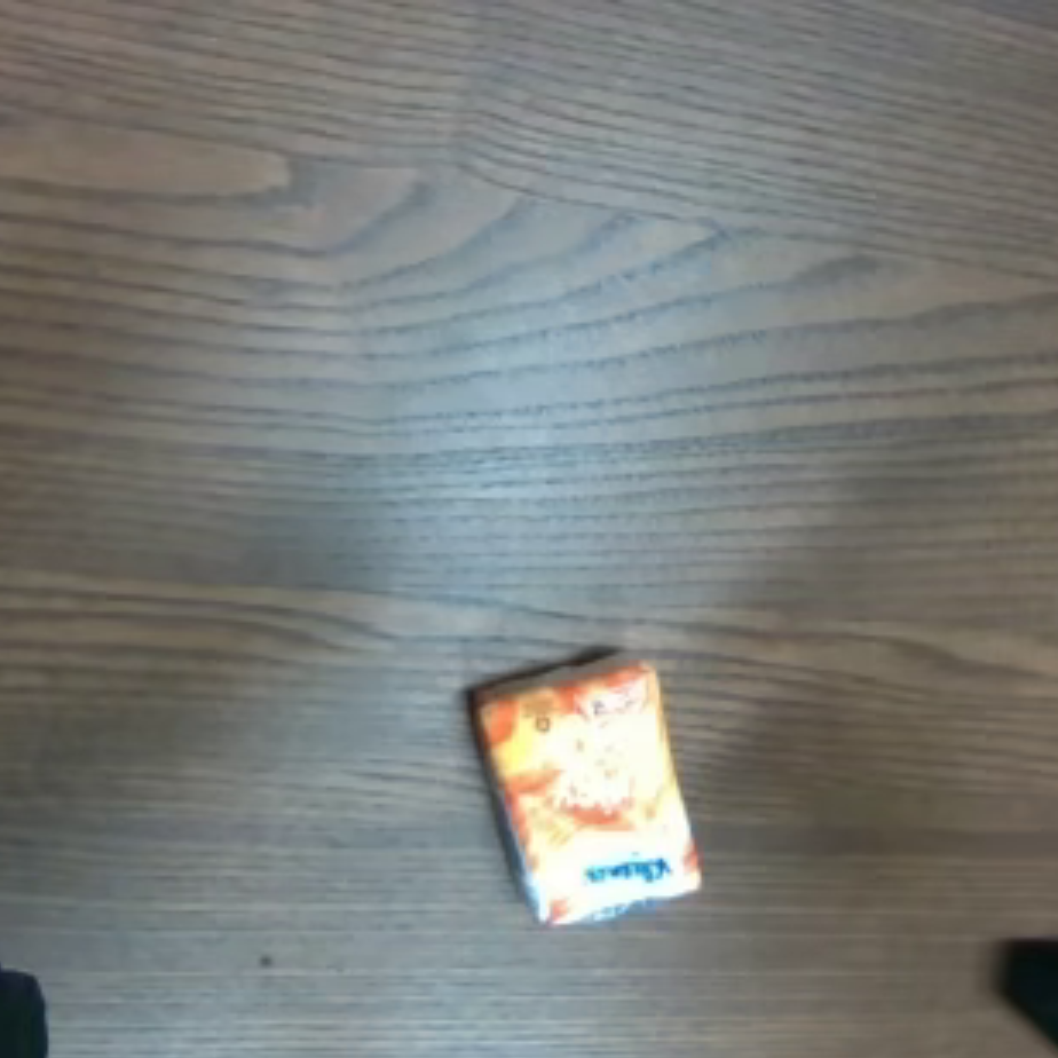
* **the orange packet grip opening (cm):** 5.2
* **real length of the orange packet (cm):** 7.8
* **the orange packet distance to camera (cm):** 32.5
